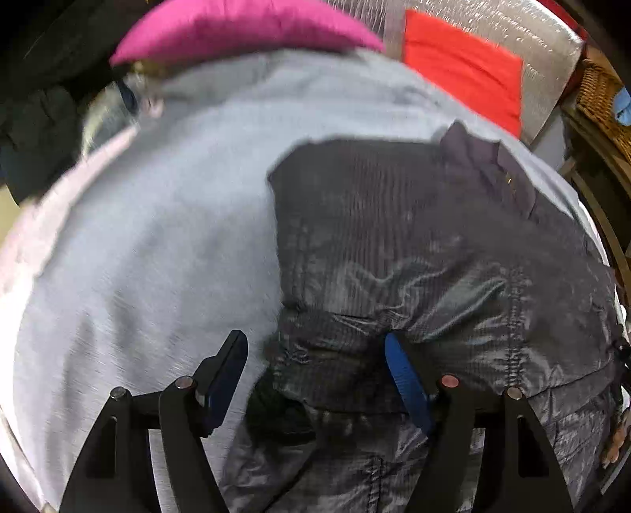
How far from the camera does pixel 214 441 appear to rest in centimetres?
9.8

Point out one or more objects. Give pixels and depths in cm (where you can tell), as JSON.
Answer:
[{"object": "pink pillow", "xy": [245, 28]}, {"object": "silver padded panel", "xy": [512, 31]}, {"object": "wicker basket", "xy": [603, 103]}, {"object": "dark grey quilted jacket", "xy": [414, 245]}, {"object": "red cushion", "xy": [461, 63]}, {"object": "grey bed cover", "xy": [157, 245], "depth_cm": 15.2}]

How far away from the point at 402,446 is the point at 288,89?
40.9 cm

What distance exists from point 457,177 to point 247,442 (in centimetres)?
27.2

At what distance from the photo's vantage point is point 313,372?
4.23 inches

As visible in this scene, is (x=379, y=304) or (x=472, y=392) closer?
(x=472, y=392)

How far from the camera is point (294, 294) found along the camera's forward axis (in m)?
0.121

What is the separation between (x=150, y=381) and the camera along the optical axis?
10.8 cm

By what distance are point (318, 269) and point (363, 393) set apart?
0.066 metres

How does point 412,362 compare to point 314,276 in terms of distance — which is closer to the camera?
point 412,362

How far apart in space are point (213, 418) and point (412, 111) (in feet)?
1.362

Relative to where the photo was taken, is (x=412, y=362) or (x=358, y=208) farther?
(x=358, y=208)

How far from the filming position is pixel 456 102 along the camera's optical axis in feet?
1.133

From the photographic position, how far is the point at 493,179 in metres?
0.207

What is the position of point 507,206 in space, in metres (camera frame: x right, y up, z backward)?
(0.208, 0.070, -0.193)

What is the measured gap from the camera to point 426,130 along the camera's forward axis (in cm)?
27.7

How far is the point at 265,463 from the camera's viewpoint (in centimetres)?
8.9

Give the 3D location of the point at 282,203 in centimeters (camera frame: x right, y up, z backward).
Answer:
(-2.0, 4.2, -14.7)
